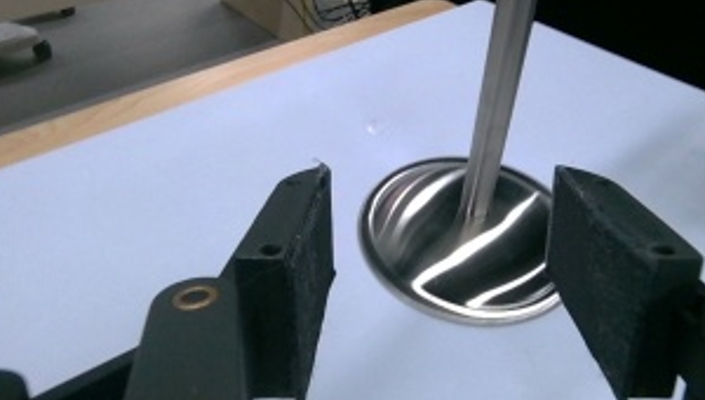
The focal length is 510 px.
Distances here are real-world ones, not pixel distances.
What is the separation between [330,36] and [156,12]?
63.38 inches

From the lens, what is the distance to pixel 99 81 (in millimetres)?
1576

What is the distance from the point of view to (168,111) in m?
0.44

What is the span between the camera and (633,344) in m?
0.07

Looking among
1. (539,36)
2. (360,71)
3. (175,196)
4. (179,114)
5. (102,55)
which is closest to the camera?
(175,196)

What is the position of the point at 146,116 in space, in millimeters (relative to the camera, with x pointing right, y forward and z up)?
(-177, 452, 73)

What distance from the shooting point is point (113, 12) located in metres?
1.91

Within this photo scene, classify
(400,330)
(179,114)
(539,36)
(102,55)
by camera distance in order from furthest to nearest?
1. (102,55)
2. (539,36)
3. (179,114)
4. (400,330)

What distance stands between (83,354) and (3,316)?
0.183 ft

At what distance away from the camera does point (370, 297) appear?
30.0 centimetres

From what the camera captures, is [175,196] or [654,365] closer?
[654,365]

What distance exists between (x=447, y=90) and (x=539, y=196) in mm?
156

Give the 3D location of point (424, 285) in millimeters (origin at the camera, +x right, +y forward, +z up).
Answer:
(43, 301, -50)

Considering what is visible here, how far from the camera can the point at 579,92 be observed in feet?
1.51

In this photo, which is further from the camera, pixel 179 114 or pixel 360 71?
pixel 360 71

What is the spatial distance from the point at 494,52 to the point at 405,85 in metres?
0.22

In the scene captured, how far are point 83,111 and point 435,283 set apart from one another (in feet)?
1.14

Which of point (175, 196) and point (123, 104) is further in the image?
point (123, 104)

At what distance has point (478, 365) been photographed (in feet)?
0.88

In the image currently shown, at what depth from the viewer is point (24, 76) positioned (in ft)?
5.19

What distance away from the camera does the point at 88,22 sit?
1.86 m

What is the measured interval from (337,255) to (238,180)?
0.330 feet

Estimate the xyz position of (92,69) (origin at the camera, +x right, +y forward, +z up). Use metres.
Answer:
(-0.802, 1.619, 0.406)
